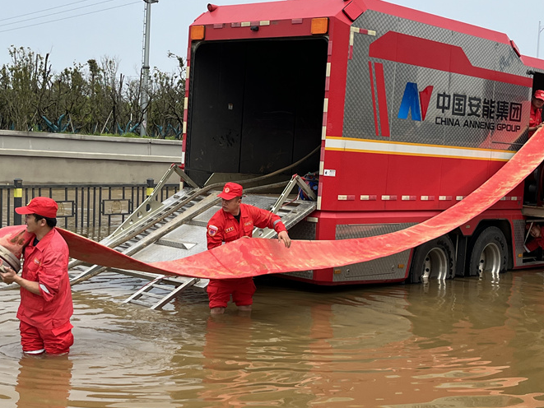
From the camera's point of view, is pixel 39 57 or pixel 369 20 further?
pixel 39 57

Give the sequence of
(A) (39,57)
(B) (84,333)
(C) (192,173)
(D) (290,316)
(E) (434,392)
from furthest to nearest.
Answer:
1. (A) (39,57)
2. (C) (192,173)
3. (D) (290,316)
4. (B) (84,333)
5. (E) (434,392)

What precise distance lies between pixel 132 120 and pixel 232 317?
98.2ft

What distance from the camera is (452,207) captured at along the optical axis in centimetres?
1084

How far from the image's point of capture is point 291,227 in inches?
361

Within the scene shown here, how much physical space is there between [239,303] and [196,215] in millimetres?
1863

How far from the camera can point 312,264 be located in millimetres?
8679

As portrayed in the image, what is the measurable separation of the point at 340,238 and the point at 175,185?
793cm

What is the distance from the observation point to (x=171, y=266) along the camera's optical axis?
303 inches

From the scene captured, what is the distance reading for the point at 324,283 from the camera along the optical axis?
948 cm

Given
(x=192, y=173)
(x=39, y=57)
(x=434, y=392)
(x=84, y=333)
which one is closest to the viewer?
(x=434, y=392)

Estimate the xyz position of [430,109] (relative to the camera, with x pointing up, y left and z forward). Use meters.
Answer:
(1.29, -2.16, 10.51)

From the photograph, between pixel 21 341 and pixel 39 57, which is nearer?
pixel 21 341

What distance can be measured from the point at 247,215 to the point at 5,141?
19182 mm

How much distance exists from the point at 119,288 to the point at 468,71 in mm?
5761

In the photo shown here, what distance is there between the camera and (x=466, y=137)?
36.8 ft

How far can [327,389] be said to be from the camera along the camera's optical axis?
592cm

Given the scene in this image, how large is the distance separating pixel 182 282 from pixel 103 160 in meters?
19.4

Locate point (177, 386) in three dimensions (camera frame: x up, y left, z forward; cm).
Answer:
(-138, 72, 581)

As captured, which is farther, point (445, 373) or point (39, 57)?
point (39, 57)

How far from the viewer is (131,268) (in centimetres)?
746

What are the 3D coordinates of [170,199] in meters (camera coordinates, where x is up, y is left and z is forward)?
(0.06, 1.40, 10.59)

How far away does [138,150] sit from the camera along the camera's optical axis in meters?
29.2
